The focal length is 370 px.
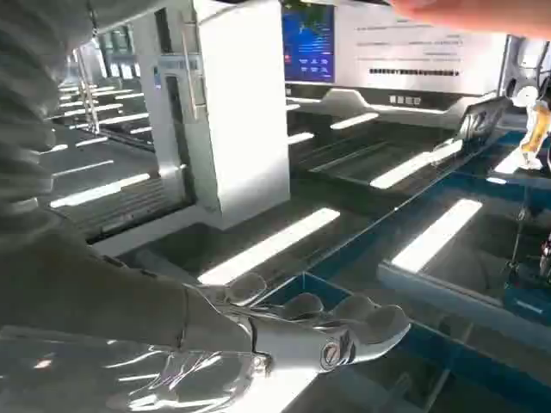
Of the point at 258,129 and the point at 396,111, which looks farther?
the point at 396,111

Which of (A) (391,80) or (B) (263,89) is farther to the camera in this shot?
(A) (391,80)

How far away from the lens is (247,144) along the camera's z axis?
11.325ft

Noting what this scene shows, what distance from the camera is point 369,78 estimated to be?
7349 millimetres

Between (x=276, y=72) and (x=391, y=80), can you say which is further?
(x=391, y=80)

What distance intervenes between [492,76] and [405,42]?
1.640 metres

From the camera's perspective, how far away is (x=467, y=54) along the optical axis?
617.4 cm

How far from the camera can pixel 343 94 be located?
25.591 ft

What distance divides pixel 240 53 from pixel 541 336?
289.5 centimetres

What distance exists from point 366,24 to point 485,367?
685.2cm

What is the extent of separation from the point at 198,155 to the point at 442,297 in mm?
2315

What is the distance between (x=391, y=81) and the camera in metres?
7.110

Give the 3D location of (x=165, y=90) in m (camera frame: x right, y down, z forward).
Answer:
(-0.979, -1.044, 3.451)

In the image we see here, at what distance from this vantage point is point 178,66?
313.9 centimetres

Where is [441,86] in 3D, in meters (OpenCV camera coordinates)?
(3.040, -2.204, 6.592)

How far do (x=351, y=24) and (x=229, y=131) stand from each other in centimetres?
524.2

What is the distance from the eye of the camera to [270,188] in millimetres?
3843

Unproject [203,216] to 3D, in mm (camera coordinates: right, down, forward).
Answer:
(-687, 97, 3693)

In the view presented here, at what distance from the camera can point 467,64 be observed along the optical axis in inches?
244.99

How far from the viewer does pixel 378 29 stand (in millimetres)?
6908

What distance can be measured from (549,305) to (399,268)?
0.917 m
